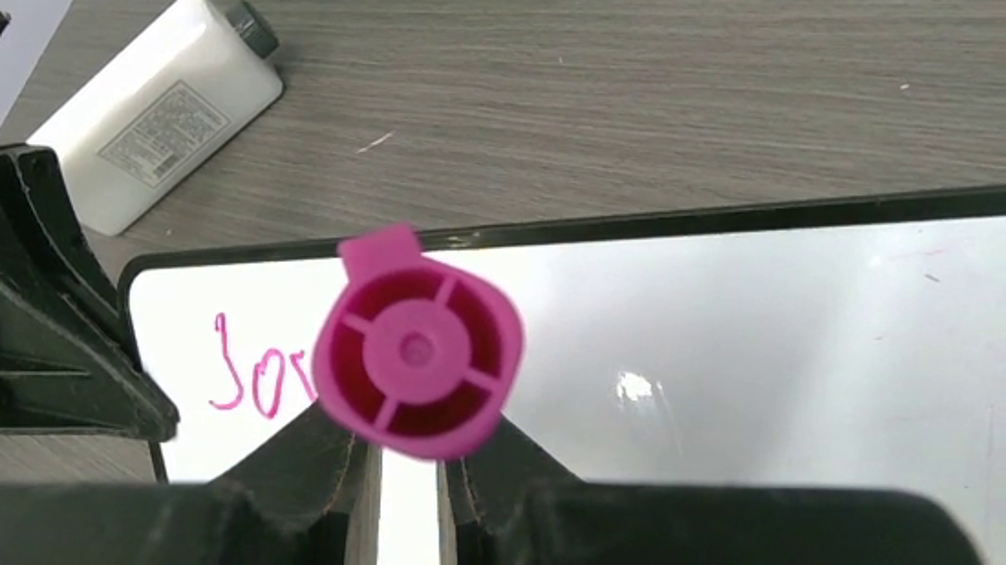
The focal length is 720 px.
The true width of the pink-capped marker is 18mm.
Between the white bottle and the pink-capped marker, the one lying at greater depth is the white bottle.
